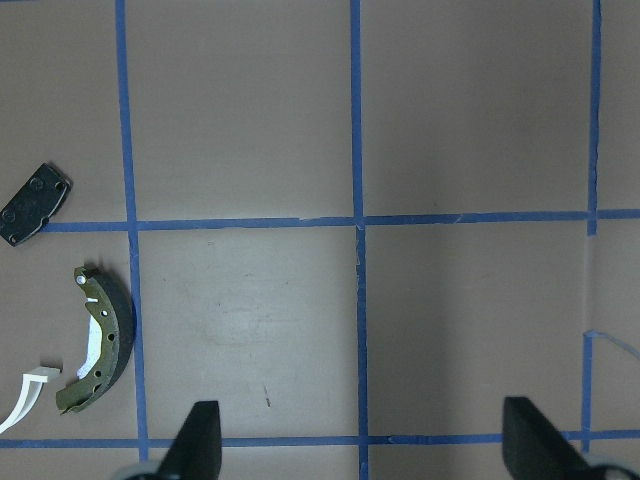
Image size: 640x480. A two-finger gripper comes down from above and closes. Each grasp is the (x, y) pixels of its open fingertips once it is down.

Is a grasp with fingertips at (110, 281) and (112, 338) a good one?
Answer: No

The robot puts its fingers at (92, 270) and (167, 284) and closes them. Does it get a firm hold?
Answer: No

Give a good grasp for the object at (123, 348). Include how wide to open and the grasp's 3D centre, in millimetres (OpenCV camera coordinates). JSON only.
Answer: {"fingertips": [[83, 333], [138, 347]], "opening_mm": 60, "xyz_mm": [-224, 104, 491]}

